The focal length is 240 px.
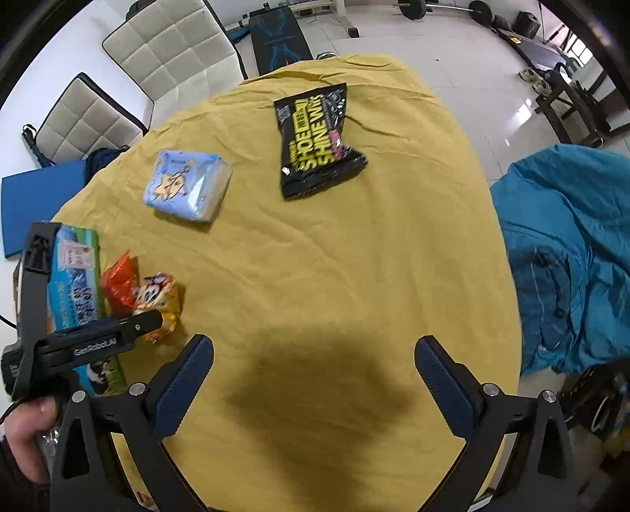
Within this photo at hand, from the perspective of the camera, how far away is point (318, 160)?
202 mm

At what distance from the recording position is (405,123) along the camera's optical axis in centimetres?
19.7

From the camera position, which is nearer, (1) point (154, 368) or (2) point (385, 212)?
(2) point (385, 212)

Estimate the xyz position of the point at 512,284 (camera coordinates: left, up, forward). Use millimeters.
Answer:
(-202, -18, 183)

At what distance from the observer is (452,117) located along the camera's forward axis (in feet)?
0.643

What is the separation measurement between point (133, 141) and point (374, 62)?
90.4 centimetres

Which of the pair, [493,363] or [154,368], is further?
[154,368]

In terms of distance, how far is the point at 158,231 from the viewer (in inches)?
9.50

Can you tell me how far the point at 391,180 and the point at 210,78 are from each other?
0.850 metres

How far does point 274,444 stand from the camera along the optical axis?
210mm

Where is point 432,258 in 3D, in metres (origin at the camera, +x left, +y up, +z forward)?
(-0.102, 0.007, 0.190)

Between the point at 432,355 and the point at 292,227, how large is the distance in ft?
0.528

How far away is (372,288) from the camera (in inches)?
7.87

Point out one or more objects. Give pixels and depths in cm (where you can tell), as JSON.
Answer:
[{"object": "teal cloth", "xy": [571, 256]}, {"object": "blue pack", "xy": [187, 185], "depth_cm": 21.3}]

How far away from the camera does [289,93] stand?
0.222 m

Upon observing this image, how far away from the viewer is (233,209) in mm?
227

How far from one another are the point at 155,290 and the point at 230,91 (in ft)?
0.851
